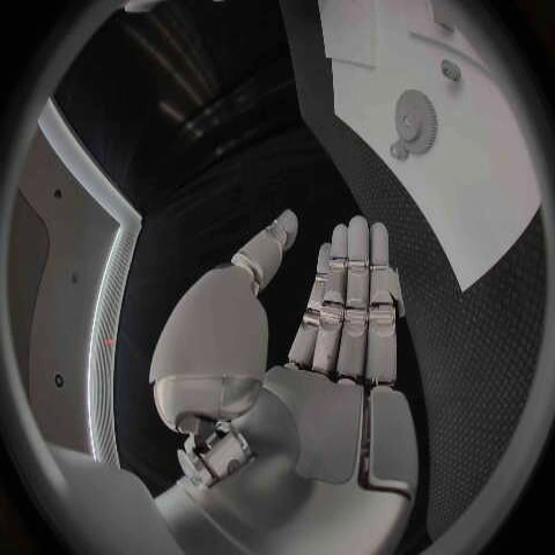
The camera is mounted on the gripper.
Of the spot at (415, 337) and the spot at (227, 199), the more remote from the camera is the spot at (227, 199).
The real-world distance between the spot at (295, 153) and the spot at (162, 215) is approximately 131.0 cm.
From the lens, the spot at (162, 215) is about 124.7 cm away.
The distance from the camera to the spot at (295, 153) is 96.6 cm.
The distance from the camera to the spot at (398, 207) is 18.8 cm.
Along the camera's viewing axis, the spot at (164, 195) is 128.9 cm out.
